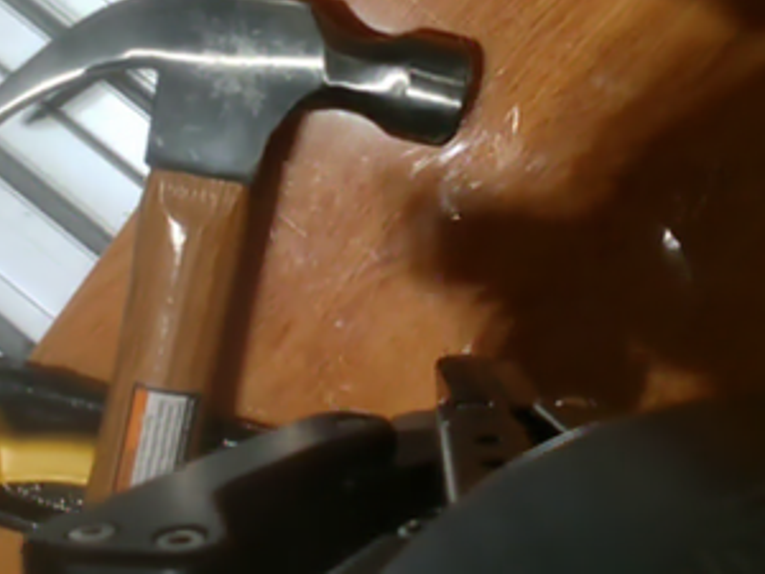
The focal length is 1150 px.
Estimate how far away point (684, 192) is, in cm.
32.1
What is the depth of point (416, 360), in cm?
33.8
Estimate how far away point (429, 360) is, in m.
0.338
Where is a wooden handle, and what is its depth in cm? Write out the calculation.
Pixel: (197, 207)
Edges: (122, 333), (220, 352)
Size in the image = sqrt((220 - 122)**2 + (352 - 333)**2) = 100 px
Physical size ~ 2.7 cm
Depth = focal length * physical size / size in the image = 1150 * 2.7 / 100 = 31.1 cm
